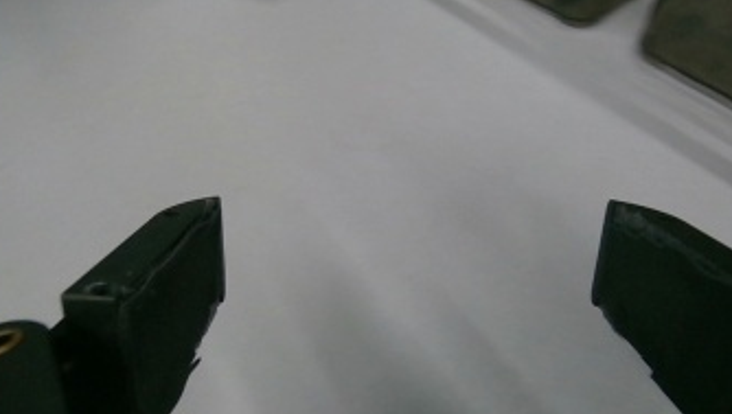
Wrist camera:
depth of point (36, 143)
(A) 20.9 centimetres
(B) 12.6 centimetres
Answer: (A)
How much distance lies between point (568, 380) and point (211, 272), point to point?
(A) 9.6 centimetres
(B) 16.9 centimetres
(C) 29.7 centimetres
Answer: (A)
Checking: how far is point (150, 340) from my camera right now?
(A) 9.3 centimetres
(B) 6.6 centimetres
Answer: (B)
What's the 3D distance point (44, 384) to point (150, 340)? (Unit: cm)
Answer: 1.5 centimetres
